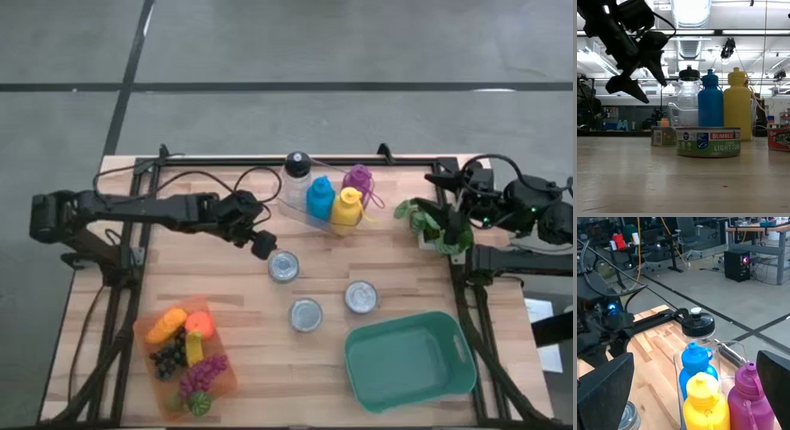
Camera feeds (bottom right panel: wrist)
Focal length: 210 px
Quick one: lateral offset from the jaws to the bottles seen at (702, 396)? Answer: Right by 1.9 centimeters.
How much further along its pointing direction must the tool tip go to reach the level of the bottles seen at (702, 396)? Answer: 14.0 centimeters.
